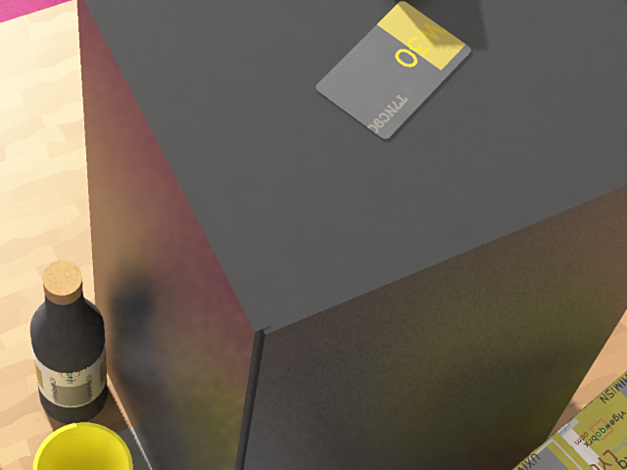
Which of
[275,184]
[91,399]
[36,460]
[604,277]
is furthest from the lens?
[91,399]

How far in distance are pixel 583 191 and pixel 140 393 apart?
0.506 meters

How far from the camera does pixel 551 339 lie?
1.146m

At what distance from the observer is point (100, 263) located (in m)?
1.269

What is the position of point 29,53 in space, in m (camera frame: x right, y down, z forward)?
(-0.279, -0.179, 1.605)

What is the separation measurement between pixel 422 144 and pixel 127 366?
18.51 inches

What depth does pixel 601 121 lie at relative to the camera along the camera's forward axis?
0.964m

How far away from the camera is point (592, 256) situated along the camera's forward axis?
1028 millimetres

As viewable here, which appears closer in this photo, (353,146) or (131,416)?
(353,146)

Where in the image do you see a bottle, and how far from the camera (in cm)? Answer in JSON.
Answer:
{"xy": [69, 348], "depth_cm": 129.8}

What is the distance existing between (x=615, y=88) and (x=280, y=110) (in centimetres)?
20.2

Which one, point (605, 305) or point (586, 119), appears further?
point (605, 305)

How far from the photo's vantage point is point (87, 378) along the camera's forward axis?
135.1cm

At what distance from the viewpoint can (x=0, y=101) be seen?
1.576 metres

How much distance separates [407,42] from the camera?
0.977 metres

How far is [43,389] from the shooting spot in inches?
54.45

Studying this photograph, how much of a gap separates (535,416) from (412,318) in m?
0.379

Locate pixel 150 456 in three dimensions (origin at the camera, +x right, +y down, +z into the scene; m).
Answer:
(-0.140, 0.190, 1.400)
